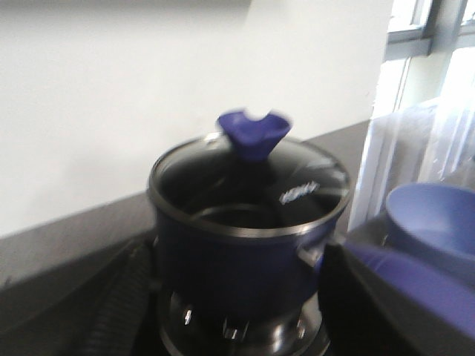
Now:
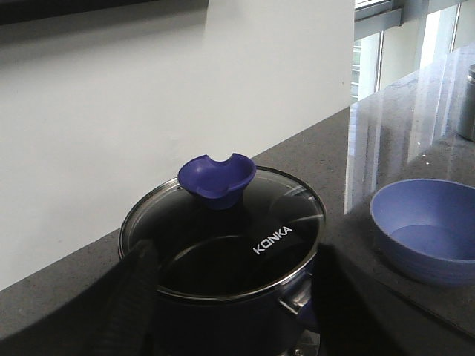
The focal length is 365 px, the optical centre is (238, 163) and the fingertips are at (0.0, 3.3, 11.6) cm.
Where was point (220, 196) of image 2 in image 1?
[257, 141]
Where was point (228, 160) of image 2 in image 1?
[263, 119]
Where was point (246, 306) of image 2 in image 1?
[264, 250]
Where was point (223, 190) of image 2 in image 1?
[259, 136]
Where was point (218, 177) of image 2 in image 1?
[254, 129]
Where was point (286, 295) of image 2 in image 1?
[303, 247]
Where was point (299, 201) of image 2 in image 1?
[324, 170]
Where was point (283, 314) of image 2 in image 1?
[297, 268]
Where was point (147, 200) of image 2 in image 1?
[177, 149]
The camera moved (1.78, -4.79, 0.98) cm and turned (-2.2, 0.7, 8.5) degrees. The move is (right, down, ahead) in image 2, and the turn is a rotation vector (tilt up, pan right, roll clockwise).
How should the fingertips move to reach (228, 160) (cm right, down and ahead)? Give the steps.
Match in image 1: (263, 119)
Lens distortion: small
Without the rotation = (263, 119) rotated by (2.2, -0.7, -8.5) degrees = (251, 102)
Shift in y = 102 - 160 = -58 px
Pixels from centre = 102 - 163 = -61 px
Depth = (focal length * move down - pixels from centre * move ahead) / shift = (365 * (-4.79) - (-61) * 0.98) / (-58) = (-1748.35 - (-59.78)) / (-58) = -1688.57 / (-58) = 29.1 cm
Right of the camera = (x - centre x) * depth / focal length = (228 - 238) * 29.1 / 365 = -0.8 cm
Down from the camera = (y - centre y) * depth / focal length = (160 - 163) * 29.1 / 365 = -0.2 cm
Offset = (right, down, depth) - fingertips = (-0.8, -0.2, 29.1) - (0.0, 3.3, 11.6) = (-0.8, -3.5, 17.5) cm
Between the fingers? no
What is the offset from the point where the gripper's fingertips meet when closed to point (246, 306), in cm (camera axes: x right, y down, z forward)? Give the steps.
Match in image 1: (264, 250)
Lens distortion: small
Without the rotation = (264, 250) rotated by (2.2, -0.7, -8.5) degrees = (271, 231)
Shift in y = 231 - 306 = -75 px
Pixels from centre = 231 - 163 = 68 px
Depth = (focal length * move down - pixels from centre * move ahead) / shift = (365 * (-4.79) - 68 * 0.98) / (-75) = (-1748.35 - 66.64) / (-75) = -1814.99 / (-75) = 24.2 cm
Right of the camera = (x - centre x) * depth / focal length = (246 - 238) * 24.2 / 365 = 0.5 cm
Down from the camera = (y - centre y) * depth / focal length = (306 - 163) * 24.2 / 365 = 9.5 cm
Offset = (right, down, depth) - fingertips = (0.5, 9.5, 24.2) - (0.0, 3.3, 11.6) = (0.5, 6.2, 12.6) cm
Between the fingers? no
